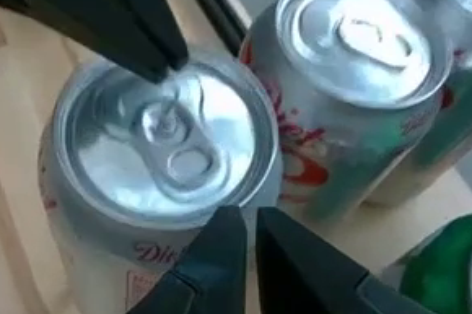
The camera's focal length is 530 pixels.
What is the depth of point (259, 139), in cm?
13.1
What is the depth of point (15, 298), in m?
0.358
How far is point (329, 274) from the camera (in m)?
0.074
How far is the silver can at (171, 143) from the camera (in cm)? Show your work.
Actual size ≈ 6.5 cm
Opposite edges: (51, 230), (258, 80)
Size in pixels = √((258 - 51)² + (230 - 80)²) = 256 px
Depth = focal length · actual size / size in pixels = 530 · 6.5 / 256 = 13.5 cm
